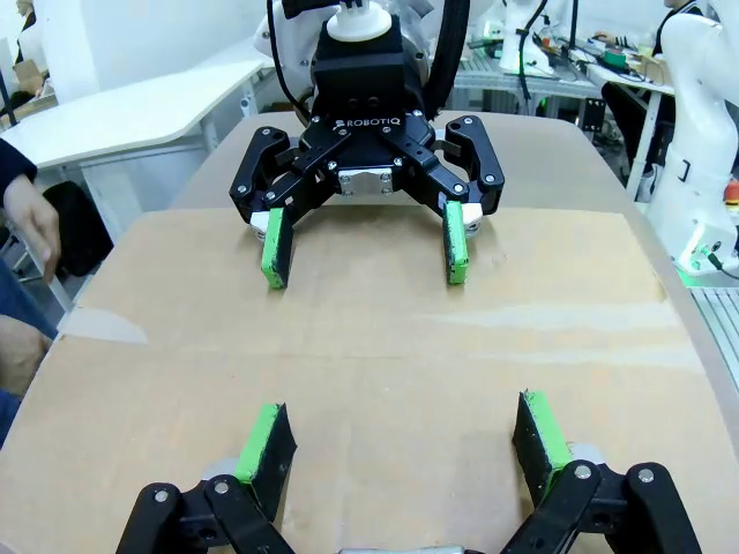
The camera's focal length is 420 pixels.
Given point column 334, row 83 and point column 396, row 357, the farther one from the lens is point column 334, row 83.
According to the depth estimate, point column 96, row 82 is 120 cm from the camera.
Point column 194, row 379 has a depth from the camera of 17 cm.
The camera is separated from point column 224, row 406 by 15 cm.
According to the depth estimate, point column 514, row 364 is 17 cm from the camera.
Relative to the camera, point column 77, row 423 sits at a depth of 14 cm.
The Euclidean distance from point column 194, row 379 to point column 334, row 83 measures 17 cm.
